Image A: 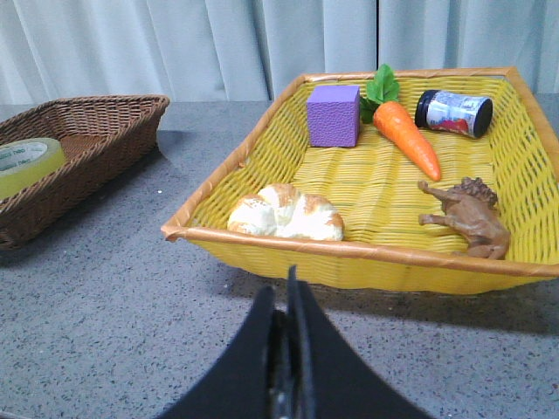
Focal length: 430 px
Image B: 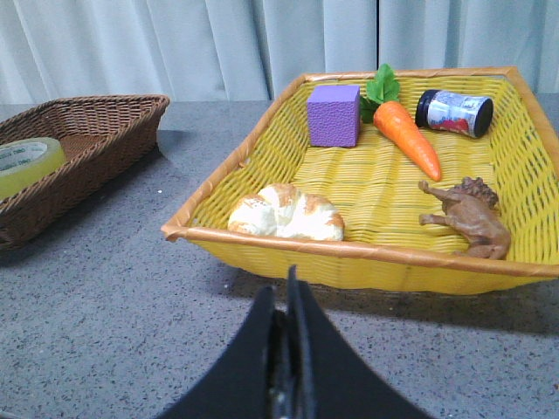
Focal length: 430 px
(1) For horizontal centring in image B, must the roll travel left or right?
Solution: Right.
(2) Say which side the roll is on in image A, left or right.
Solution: Left.
